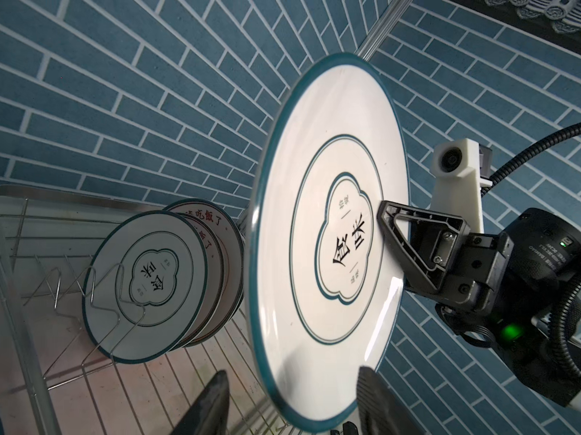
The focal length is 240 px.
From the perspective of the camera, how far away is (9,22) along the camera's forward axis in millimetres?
316

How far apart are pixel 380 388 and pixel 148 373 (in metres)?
0.340

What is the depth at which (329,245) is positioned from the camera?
0.127 metres

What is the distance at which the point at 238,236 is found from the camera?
0.343 m

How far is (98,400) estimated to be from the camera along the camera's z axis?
26.7cm

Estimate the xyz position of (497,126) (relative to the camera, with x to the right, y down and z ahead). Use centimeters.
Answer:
(48.8, -19.8, 58.8)

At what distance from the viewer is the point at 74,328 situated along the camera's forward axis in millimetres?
308

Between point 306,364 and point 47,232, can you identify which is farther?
point 47,232

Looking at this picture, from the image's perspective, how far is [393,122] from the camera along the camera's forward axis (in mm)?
167

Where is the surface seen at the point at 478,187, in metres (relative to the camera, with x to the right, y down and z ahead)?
(0.155, -0.022, 0.203)

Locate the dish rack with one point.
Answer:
(10, 233)

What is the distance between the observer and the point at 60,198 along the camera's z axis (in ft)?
1.506

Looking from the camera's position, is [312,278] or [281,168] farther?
[312,278]

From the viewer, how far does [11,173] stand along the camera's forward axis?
0.399 m

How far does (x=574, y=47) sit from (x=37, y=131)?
3.335ft

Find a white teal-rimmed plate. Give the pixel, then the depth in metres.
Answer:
[330,245], 0.129 metres

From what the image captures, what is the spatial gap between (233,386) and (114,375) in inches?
6.76

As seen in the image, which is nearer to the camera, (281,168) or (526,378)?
(281,168)

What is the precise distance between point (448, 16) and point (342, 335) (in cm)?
84.7
